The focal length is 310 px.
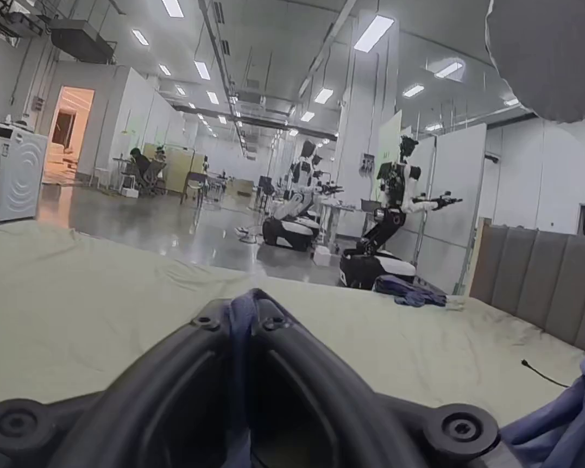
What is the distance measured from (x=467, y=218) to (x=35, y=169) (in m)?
4.30

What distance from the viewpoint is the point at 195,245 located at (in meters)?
3.58

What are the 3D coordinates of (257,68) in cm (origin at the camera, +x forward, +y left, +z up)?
(848.0, 96.5, 506.5)

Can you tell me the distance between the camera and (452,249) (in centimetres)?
311.5

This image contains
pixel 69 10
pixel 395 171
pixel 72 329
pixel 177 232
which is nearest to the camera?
pixel 72 329

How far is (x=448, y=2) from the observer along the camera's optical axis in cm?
471.8

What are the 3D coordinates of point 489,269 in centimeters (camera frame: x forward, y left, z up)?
(125.8, -90.4, -20.0)

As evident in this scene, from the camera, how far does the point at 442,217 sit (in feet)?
11.08

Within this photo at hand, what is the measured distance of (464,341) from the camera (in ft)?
2.68

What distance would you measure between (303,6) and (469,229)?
6.24 m

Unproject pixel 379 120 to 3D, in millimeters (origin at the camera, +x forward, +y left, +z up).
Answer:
(6391, -2006, 2407)

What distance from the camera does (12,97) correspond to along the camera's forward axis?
16.045 feet

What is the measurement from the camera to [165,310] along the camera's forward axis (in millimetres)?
669

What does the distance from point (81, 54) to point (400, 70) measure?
8.41 meters

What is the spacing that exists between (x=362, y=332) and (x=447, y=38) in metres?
8.21

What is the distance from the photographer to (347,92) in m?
6.49

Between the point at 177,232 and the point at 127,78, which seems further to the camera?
the point at 127,78

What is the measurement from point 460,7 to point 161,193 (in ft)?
26.48

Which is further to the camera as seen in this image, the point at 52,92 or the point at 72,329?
the point at 52,92

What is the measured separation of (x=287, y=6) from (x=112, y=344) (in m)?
7.80

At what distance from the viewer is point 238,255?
3.57 m

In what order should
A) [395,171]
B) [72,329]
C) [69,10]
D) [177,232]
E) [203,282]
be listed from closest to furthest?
[72,329]
[203,282]
[395,171]
[177,232]
[69,10]

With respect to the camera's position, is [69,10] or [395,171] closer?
[395,171]
